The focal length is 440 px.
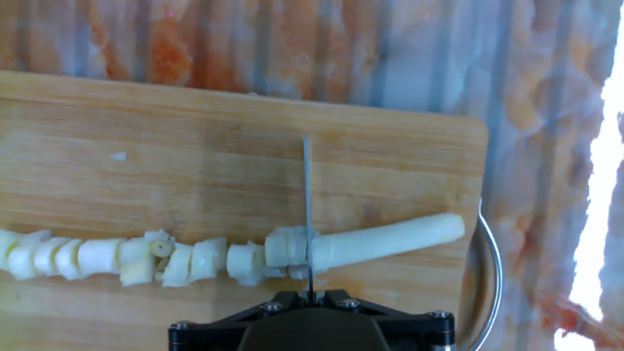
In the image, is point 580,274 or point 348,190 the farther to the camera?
point 580,274

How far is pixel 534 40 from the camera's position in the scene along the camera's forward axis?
0.975 ft

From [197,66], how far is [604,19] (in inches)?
10.90

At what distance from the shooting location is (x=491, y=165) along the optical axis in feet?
1.005

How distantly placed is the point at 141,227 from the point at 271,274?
91mm

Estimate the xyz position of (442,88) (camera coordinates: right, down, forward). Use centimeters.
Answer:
(8.6, -6.4, 30.0)

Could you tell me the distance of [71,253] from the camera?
275 mm

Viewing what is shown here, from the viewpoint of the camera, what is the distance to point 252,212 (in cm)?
29.1

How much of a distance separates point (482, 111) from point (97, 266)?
0.270 metres

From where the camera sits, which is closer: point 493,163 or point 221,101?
point 221,101

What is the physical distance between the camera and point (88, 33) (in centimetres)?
29.5

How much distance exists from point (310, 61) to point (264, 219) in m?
0.111

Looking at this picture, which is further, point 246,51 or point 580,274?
point 580,274

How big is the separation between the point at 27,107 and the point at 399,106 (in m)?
0.243

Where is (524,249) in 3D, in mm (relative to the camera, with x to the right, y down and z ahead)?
(148, 48, 314)

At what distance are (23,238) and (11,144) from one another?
6.1 cm

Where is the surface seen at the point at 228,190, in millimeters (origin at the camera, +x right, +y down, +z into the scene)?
(-57, 6, 290)

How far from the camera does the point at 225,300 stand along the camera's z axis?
0.977 ft

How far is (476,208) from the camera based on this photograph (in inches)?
11.53

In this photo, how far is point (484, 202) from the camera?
309mm

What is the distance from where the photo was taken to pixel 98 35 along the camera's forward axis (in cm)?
29.5
